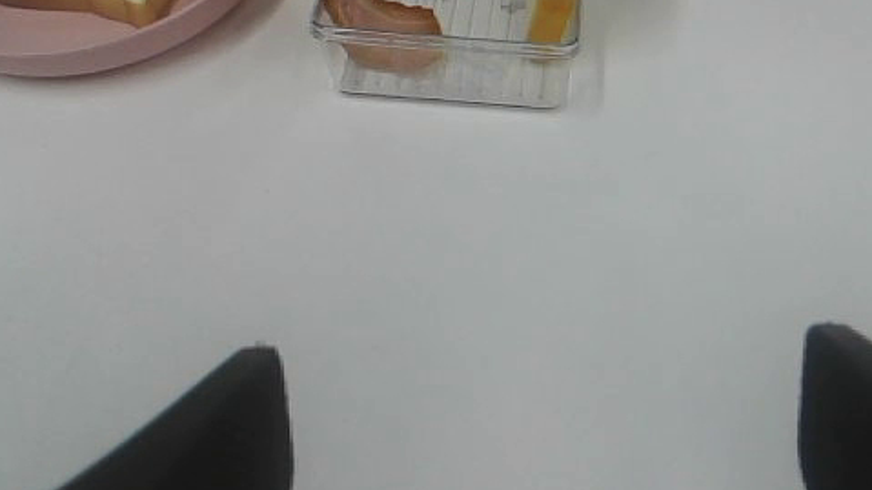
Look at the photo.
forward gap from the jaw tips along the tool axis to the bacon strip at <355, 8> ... 35.9 cm
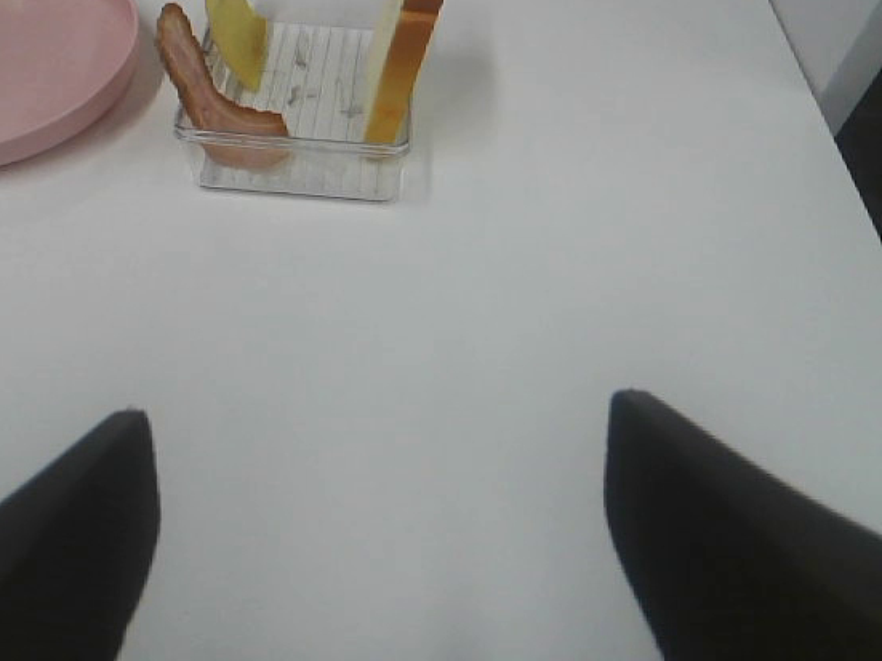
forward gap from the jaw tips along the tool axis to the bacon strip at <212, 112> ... 35.9 cm
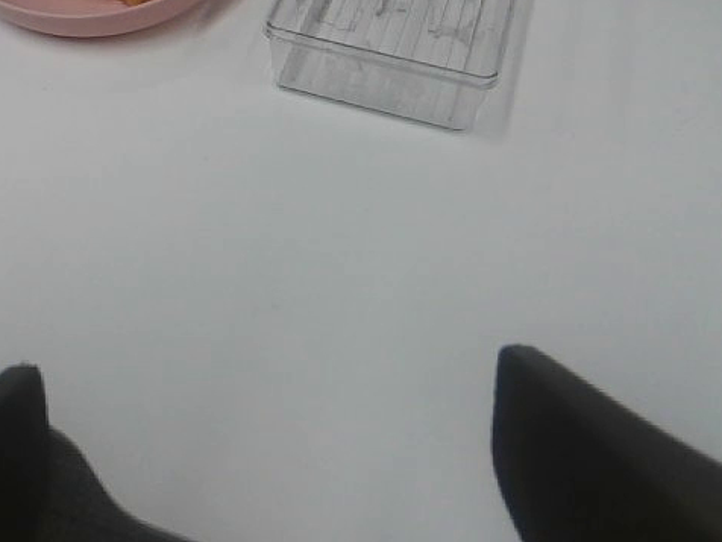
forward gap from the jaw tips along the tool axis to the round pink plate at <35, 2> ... 42.2 cm
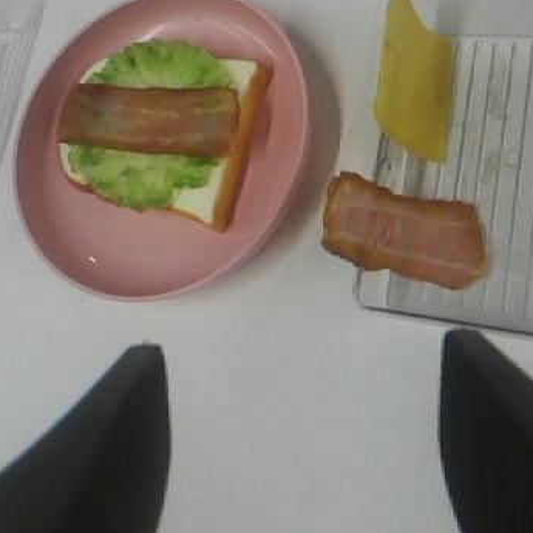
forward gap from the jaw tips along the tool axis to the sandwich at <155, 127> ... 36.9 cm
